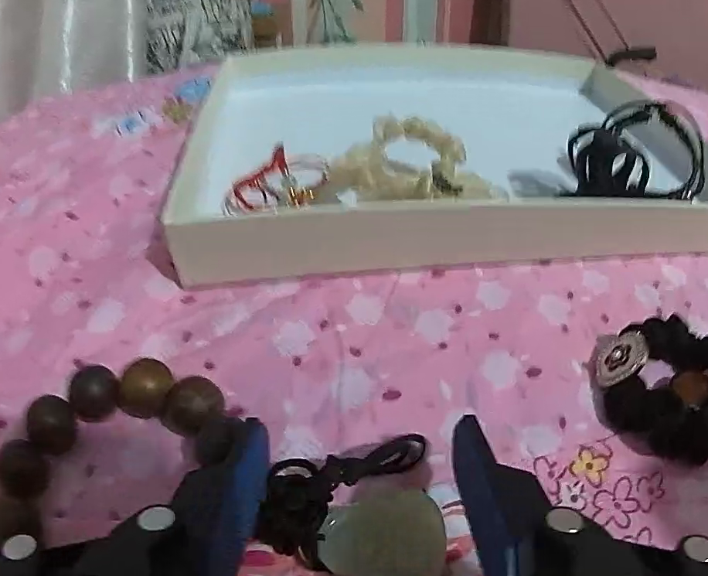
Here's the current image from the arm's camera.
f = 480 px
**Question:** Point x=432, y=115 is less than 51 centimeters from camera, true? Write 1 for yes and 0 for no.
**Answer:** 1

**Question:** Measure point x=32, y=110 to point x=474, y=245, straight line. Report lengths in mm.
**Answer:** 457 millimeters

